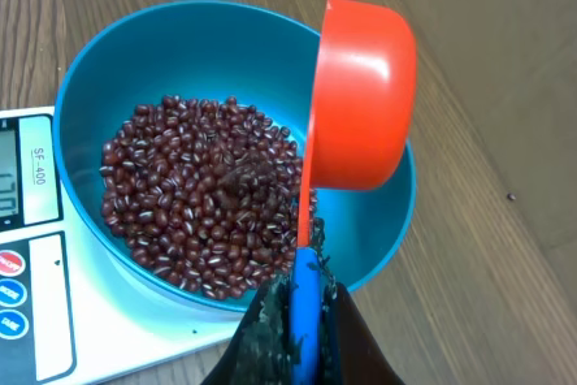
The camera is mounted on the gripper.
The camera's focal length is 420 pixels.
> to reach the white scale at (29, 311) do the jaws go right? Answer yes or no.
no
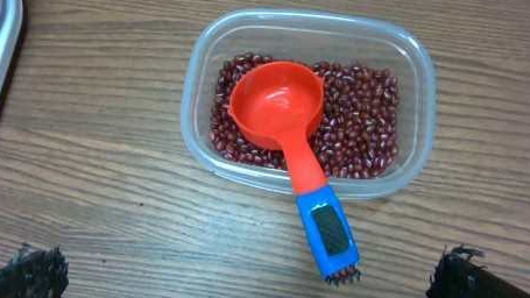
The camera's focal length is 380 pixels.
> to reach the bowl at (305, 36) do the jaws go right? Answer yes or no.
yes
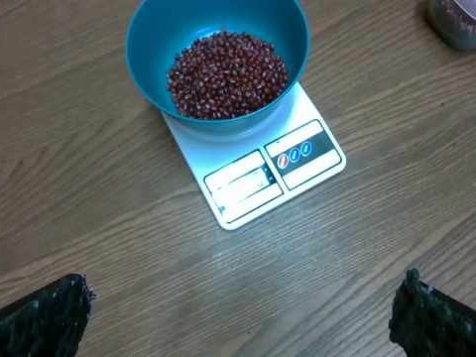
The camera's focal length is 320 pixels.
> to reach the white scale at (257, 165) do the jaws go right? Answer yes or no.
yes
